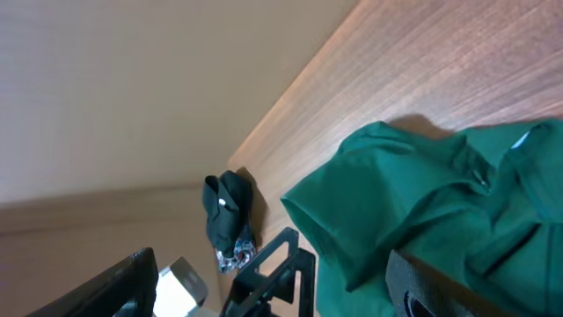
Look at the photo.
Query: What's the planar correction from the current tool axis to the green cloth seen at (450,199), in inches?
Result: right 6.1 and down 2.7
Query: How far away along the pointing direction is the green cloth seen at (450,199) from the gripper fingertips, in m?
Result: 0.147
